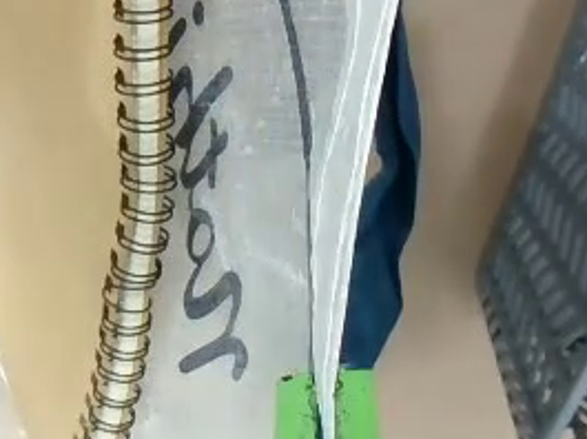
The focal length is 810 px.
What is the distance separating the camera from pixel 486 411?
1.166 ft

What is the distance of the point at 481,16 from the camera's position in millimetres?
303

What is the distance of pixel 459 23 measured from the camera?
304mm

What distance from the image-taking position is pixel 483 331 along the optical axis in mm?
340

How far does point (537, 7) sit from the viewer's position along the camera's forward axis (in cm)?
30.1
